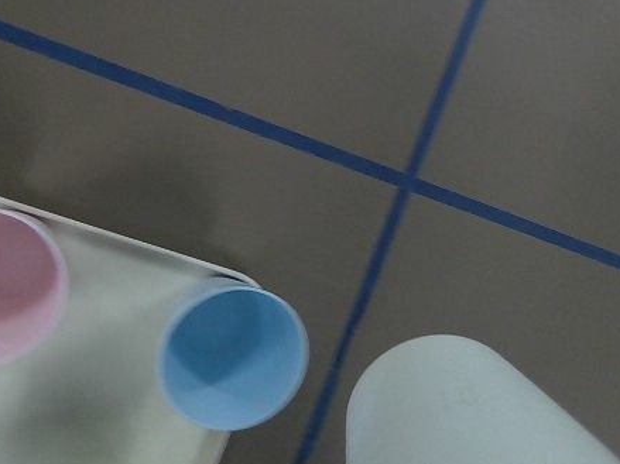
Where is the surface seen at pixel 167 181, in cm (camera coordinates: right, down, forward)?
(-8.6, -3.1, 39.7)

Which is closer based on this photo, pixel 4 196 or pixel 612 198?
pixel 4 196

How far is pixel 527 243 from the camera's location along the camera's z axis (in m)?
0.478

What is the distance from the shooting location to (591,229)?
0.493 meters

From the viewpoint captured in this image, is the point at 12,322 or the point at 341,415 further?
the point at 341,415

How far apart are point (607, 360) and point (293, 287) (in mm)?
266

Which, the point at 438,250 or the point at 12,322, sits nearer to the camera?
the point at 12,322

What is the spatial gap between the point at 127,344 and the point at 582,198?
1.109ft

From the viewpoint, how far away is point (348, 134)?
0.427 meters

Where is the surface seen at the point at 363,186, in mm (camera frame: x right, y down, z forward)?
(36, -30, 435)

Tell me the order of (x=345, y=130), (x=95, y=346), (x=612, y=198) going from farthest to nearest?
(x=612, y=198) → (x=345, y=130) → (x=95, y=346)

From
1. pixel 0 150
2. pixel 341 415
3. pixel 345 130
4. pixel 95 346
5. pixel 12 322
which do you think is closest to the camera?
pixel 12 322

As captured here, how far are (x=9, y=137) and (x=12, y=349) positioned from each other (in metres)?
0.124

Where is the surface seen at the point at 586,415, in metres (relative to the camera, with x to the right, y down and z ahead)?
(0.216, 0.143, 0.513)

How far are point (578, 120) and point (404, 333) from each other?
20.0cm

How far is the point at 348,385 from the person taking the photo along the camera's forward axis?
0.451m

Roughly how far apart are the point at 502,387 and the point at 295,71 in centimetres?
28.7

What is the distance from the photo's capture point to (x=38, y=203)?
379mm

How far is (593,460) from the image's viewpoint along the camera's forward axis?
0.472ft

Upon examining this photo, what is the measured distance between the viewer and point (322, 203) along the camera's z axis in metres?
0.428

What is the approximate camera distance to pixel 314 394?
44.4 centimetres

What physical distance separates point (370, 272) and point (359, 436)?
10.70 inches

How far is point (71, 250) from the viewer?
0.383 metres
